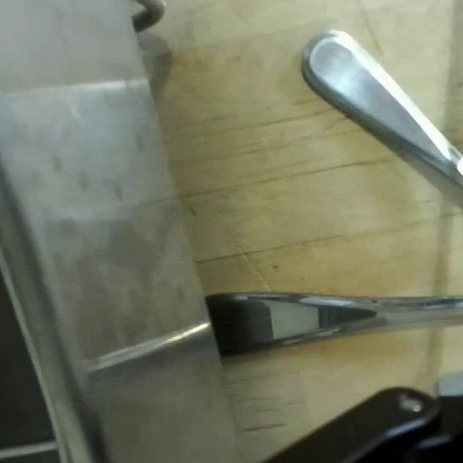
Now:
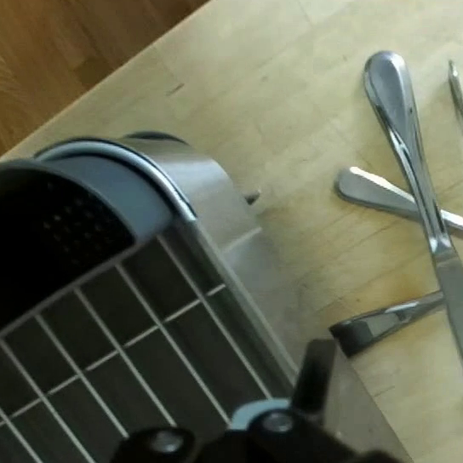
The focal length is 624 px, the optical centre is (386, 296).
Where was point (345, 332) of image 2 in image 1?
[232, 313]
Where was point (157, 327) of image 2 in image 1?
out of view
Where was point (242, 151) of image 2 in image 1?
out of view
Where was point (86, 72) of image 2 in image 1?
out of view
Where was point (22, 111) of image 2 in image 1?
out of view
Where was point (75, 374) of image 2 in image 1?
out of view
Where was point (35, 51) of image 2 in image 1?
out of view
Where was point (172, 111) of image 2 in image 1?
out of view
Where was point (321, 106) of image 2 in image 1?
out of view
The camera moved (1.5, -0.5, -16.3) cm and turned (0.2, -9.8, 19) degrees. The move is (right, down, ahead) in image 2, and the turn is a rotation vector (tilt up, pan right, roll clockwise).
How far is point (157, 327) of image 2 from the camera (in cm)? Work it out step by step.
Match in image 1: out of view, so can't triangulate
Depth by eye ≈ 35.5 cm
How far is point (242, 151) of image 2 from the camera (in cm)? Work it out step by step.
Match in image 1: out of view, so can't triangulate
Depth by eye ≈ 37.4 cm
